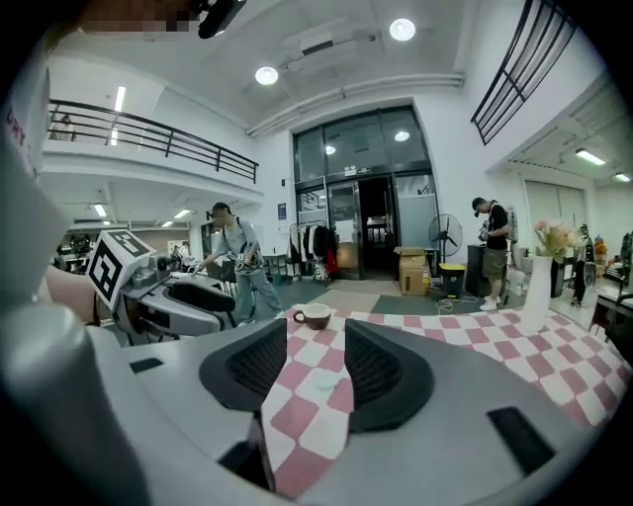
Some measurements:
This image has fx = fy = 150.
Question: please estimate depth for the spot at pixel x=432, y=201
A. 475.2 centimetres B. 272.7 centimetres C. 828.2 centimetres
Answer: B

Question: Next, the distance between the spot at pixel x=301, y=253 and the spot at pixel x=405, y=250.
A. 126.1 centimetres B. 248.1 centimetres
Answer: B

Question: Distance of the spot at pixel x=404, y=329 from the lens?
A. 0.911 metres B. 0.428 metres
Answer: B

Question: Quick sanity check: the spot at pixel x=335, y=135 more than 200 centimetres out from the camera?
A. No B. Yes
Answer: B

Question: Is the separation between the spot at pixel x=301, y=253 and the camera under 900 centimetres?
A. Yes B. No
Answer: A

